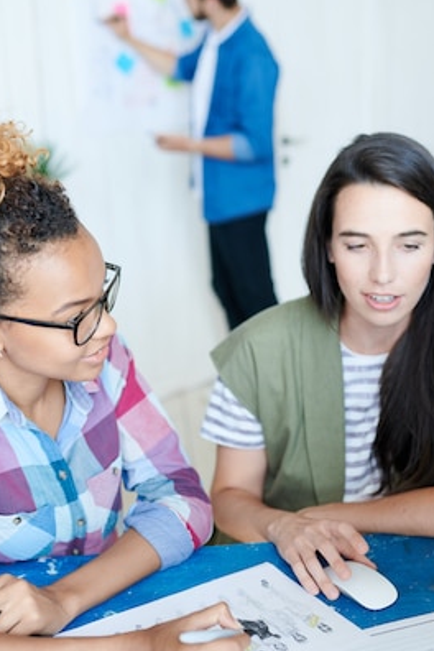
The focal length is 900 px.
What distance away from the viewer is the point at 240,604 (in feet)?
3.56

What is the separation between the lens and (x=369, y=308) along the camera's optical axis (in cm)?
142

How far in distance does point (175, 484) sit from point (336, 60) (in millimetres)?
3388

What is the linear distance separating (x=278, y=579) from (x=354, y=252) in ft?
1.79

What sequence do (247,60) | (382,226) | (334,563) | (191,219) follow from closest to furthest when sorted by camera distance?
1. (334,563)
2. (382,226)
3. (247,60)
4. (191,219)

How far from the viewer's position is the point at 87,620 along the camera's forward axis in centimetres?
107

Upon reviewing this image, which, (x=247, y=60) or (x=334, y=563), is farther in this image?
(x=247, y=60)

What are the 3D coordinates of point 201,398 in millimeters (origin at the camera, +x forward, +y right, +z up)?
(3789, -66, -309)

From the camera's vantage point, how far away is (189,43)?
3607 millimetres

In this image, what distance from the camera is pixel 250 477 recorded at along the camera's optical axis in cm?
155

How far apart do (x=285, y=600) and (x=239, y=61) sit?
8.11 feet

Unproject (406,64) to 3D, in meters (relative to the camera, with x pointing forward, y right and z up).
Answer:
(4.85, 1.01, 1.39)

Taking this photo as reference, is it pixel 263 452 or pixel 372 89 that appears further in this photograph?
pixel 372 89

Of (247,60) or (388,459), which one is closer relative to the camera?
(388,459)

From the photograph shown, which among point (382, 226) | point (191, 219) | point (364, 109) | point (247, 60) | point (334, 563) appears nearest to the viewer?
point (334, 563)

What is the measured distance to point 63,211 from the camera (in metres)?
1.19

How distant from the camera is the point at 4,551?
1271 mm

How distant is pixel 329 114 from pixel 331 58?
0.83 feet

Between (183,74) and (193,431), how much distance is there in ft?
4.49

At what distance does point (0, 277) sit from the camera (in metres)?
1.14

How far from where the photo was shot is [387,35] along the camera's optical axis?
4.66m

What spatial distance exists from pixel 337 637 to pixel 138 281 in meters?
2.73

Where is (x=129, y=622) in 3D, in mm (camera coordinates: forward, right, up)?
(1060, -105, -354)
